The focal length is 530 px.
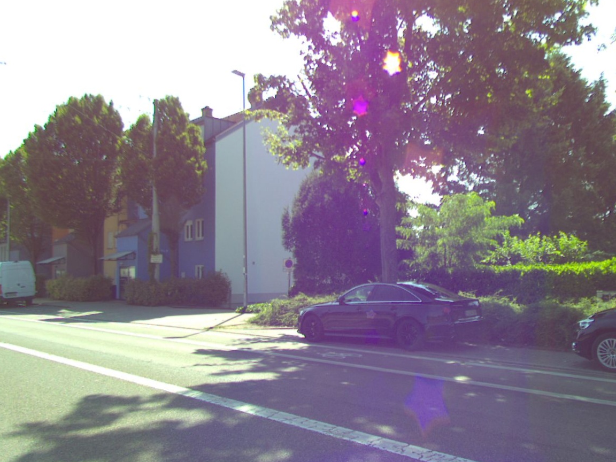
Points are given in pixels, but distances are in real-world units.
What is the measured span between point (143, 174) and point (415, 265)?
17.8 m

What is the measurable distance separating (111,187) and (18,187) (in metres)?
12.4

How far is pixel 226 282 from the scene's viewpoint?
31.2m

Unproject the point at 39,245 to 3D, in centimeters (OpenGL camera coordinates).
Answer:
(-2162, -122, -4594)

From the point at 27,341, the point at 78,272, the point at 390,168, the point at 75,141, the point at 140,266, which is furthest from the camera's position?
the point at 78,272

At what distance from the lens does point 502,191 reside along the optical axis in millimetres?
28957

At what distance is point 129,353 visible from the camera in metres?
10.9

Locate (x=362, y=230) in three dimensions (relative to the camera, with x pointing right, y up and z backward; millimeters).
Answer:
(2154, 28, -20797)

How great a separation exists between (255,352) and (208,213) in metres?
21.3

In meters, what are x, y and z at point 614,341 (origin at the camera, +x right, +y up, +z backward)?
(4.93, -1.72, -8.06)

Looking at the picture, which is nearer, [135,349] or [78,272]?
[135,349]

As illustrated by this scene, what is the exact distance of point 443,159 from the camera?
1473 cm

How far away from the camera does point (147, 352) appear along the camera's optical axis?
11.0 meters

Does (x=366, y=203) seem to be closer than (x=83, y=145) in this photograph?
Yes

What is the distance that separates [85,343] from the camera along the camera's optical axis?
12.7 meters

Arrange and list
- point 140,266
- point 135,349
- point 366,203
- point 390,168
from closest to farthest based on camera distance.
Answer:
point 135,349, point 390,168, point 366,203, point 140,266

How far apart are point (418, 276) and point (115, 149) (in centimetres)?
2495

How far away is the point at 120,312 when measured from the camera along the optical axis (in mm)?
27530

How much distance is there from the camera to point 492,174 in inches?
1168

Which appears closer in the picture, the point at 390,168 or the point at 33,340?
the point at 33,340

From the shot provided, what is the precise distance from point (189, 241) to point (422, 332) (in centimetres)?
2472

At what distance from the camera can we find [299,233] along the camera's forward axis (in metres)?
21.7

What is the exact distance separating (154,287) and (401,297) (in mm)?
18762
